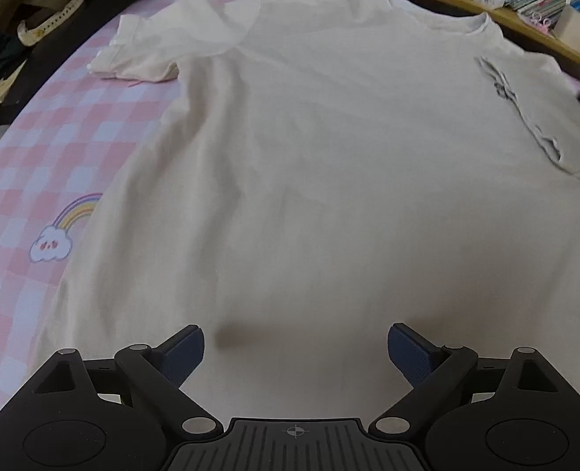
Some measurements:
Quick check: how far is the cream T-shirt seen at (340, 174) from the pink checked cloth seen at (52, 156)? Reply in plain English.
About 9.7 in, straight-line.
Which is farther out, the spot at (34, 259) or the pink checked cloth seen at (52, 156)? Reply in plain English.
The pink checked cloth seen at (52, 156), it's more distant.
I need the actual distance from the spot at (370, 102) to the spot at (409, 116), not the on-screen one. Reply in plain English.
It's about 1.4 in.
